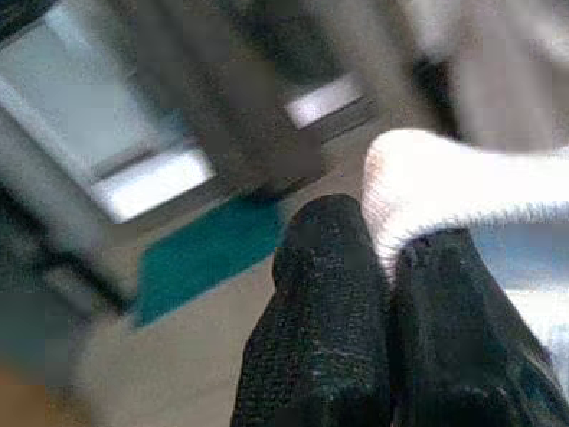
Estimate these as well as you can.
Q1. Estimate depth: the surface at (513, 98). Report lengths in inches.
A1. 20.8

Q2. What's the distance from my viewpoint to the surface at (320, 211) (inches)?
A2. 3.2

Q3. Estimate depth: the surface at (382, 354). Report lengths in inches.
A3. 2.5

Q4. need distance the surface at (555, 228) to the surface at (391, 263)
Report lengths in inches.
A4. 1.0

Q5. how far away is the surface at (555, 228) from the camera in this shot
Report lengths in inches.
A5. 3.2

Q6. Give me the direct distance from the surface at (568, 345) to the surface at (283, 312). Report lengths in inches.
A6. 1.8

